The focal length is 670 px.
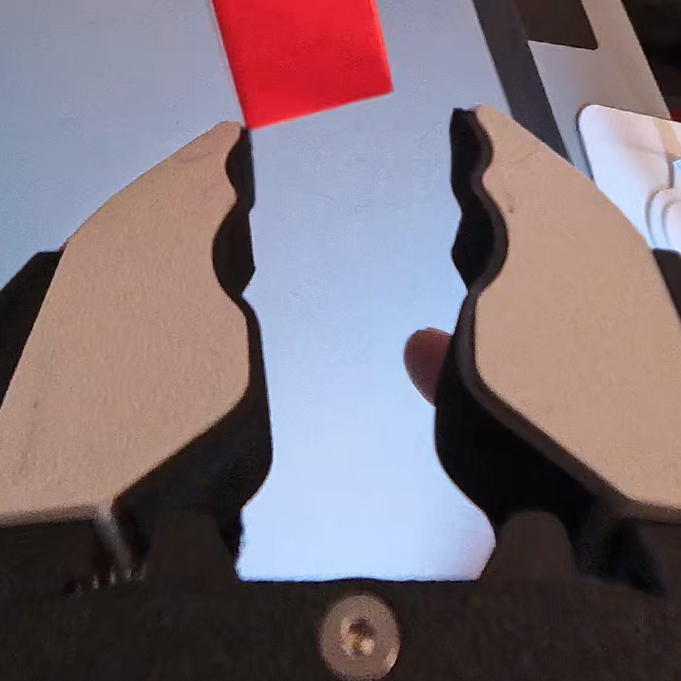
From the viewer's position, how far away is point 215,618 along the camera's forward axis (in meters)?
0.058

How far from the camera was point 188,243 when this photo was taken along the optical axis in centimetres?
9.4

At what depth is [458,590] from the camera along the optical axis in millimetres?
59

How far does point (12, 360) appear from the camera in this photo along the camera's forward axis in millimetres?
80

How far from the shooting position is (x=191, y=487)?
0.074 meters

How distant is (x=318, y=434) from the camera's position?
13.47 inches

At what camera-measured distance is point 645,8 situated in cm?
195.1

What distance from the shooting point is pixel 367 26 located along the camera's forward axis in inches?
4.79
